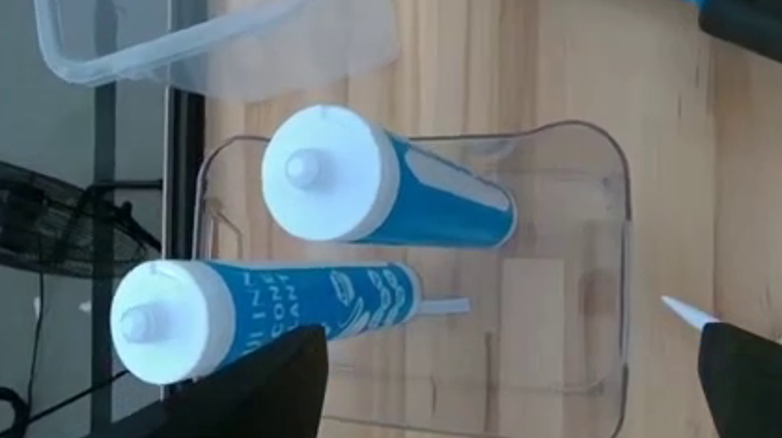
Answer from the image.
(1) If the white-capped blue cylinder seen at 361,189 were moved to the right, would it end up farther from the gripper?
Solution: No.
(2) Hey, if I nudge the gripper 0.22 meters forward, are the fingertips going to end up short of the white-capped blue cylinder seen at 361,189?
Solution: No.
